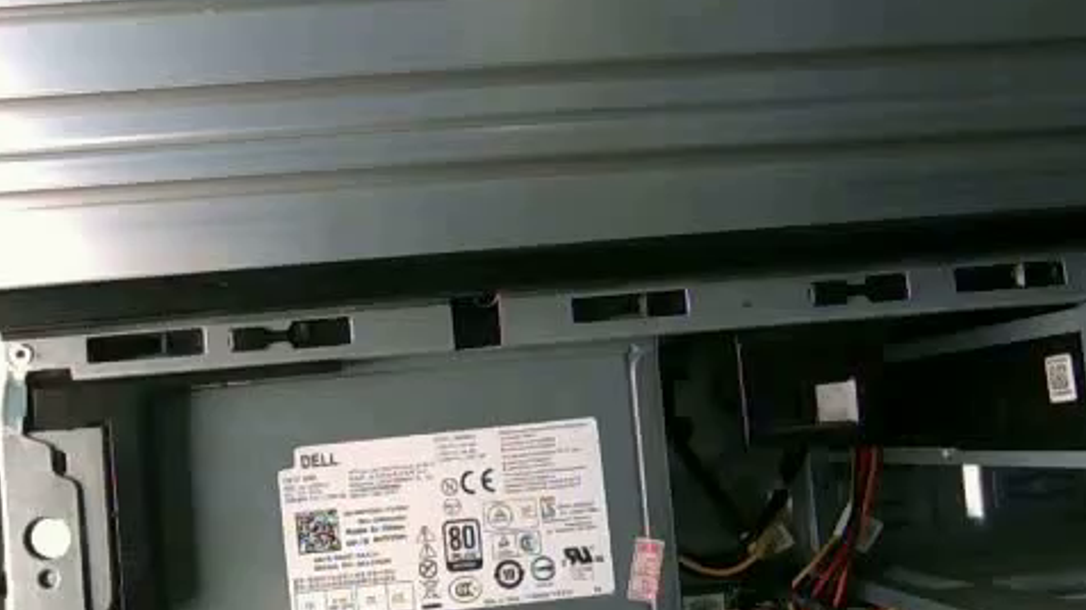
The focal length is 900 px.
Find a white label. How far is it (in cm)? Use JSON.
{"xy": [479, 517], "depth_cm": 21.6}
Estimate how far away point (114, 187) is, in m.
0.377
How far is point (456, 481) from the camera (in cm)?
21.6
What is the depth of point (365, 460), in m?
0.216
